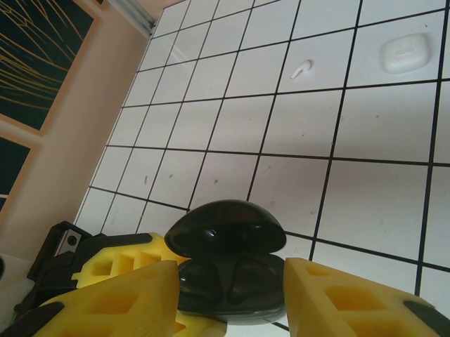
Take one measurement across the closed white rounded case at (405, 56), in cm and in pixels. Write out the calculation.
Actual size ≈ 4.4 cm
Edges: (401, 36), (408, 71)
Size in the image = √((408 − 401)² + (71 − 36)²) = 36 px
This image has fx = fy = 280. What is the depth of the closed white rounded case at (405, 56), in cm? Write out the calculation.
Distance from the camera = focal length × actual size / size in the image = 280 × 4.4 / 36 = 34.2 cm
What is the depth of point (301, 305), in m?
0.073
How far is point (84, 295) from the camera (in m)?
0.067
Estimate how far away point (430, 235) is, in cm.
25.9
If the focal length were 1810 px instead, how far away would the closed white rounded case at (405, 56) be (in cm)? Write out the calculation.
Distance from the camera = focal length × actual size / size in the image = 1810 × 4.4 / 36 = 221.2 cm
